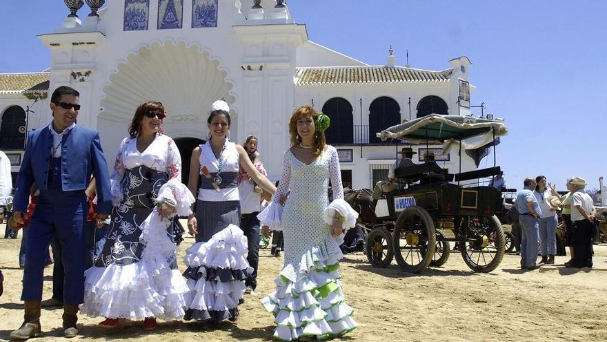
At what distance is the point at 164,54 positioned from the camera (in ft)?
78.4

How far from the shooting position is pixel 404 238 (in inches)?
323

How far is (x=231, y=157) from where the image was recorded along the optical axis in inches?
167

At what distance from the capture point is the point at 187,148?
2548 centimetres

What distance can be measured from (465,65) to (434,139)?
16.1 m

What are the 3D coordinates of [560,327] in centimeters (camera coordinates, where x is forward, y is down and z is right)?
(437, 139, 229)

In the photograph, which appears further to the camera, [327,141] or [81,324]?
[327,141]

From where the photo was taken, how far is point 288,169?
162 inches

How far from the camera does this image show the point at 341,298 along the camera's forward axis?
380 centimetres

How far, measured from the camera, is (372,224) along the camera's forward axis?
9.80m

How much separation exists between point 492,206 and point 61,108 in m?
6.35

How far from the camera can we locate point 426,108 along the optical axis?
77.4ft

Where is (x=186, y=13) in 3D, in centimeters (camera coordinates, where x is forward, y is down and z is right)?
(2342, -751, -558)

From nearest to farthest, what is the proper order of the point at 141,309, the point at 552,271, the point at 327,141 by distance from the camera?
the point at 141,309 < the point at 552,271 < the point at 327,141

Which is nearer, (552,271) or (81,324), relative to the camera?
(81,324)

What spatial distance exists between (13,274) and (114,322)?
3.85m

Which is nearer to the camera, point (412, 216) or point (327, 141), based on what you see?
point (412, 216)

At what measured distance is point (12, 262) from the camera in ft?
27.5

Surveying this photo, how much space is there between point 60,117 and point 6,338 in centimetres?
169

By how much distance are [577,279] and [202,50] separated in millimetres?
19058

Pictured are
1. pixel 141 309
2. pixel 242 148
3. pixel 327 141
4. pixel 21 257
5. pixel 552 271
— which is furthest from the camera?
pixel 327 141

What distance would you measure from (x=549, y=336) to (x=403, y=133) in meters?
5.02

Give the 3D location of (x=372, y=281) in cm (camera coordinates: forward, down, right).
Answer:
(685, 154, 97)
